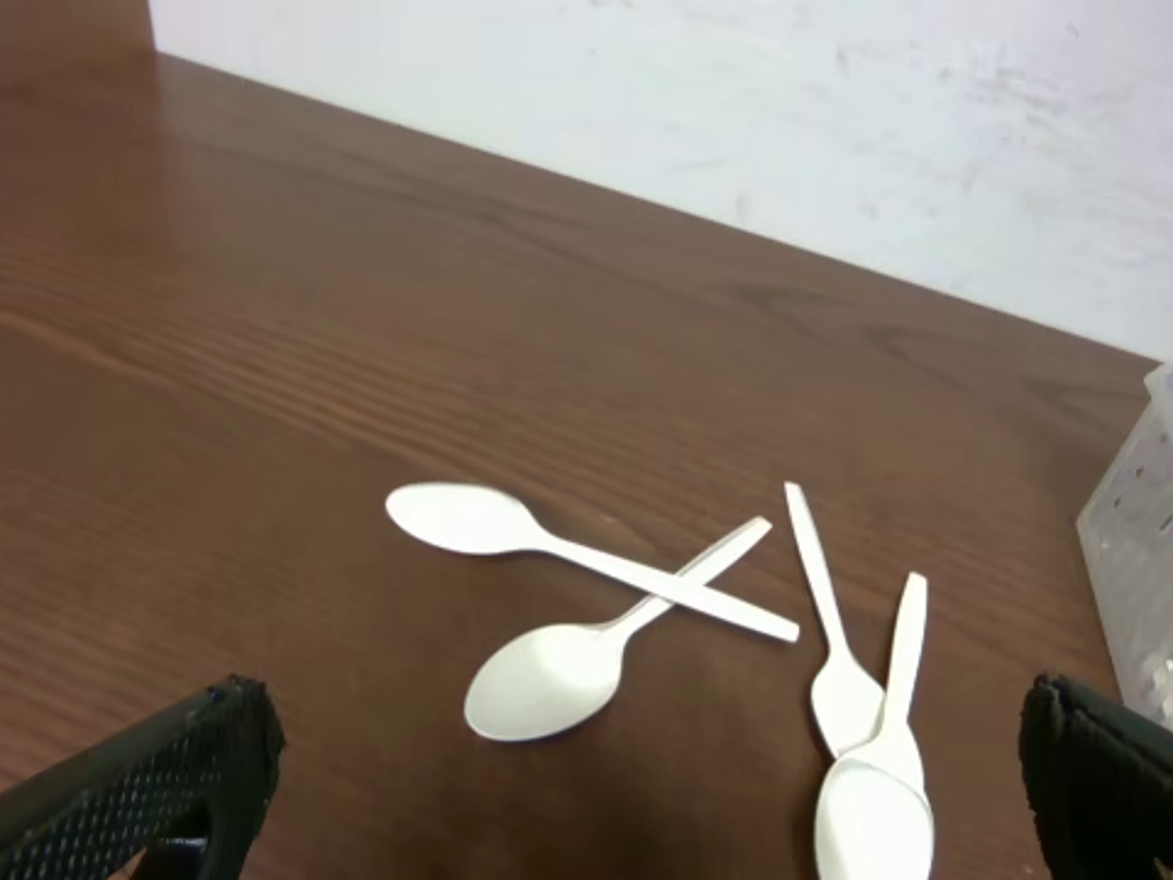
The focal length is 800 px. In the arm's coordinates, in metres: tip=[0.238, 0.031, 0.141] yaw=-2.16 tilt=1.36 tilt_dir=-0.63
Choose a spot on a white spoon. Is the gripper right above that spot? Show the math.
White spoon: pixel (546, 683)
Spot straight below the gripper: below the picture
Offset right in the picture ≈ 0.000 m
Offset up in the picture ≈ 0.100 m
Picture right, in the arm's axes = (cos(yaw), sin(yaw)) = (cos(-2.16), sin(-2.16)) = (-0.556, -0.831)
Picture up, in the arm's axes = (-sin(yaw), cos(yaw)) = (0.831, -0.556)
Move = offset right × picture right + offset up × picture up = 0.000 × (-0.556, -0.831) + 0.100 × (0.831, -0.556) = (0.083, -0.056) m
New position = tip + move = (0.238, 0.031) + (0.083, -0.056) = (0.321, -0.025) m
Length of the move = √(0.083² + (-0.056)²) = 0.100 m
Lined up (within 0.02 m)? 0.100 ≥ 0.02, so no
